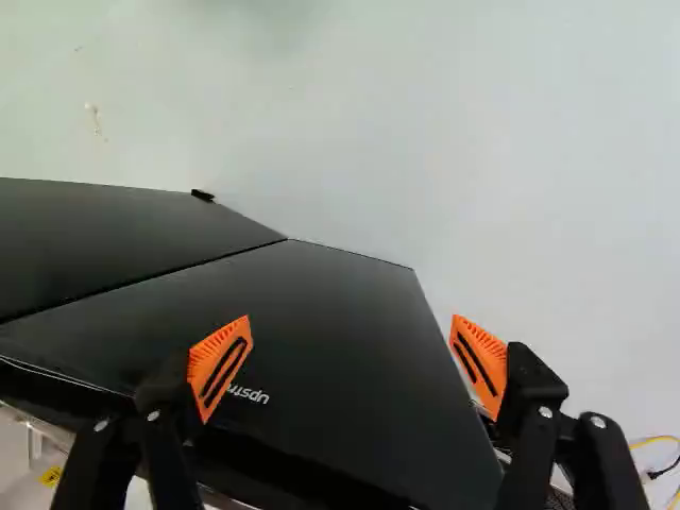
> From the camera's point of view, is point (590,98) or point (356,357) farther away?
Point (590,98)
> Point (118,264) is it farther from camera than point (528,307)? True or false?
False
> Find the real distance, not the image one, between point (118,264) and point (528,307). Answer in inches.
43.4 inches
